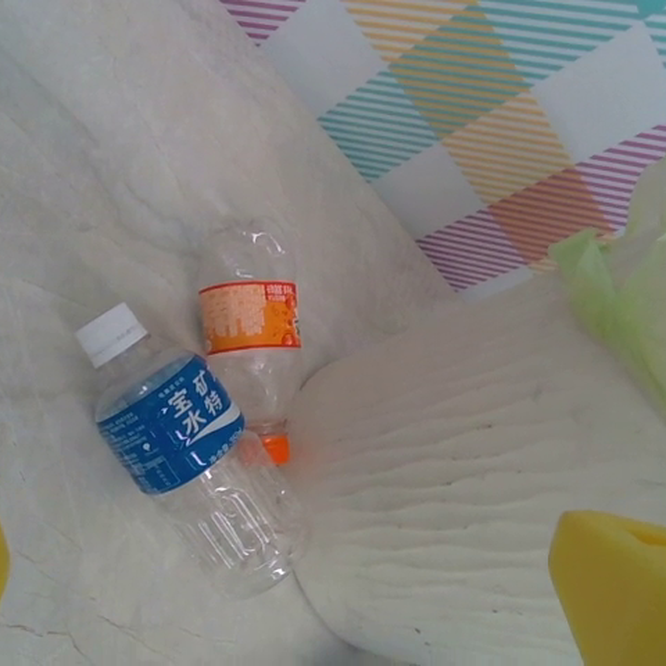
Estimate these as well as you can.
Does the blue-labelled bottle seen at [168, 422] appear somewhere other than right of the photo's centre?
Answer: yes
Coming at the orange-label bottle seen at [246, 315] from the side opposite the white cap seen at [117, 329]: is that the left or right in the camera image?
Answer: right
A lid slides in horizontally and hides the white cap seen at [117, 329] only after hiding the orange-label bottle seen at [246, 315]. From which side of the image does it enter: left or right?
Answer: right
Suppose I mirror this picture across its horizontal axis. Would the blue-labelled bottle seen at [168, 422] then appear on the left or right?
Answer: left
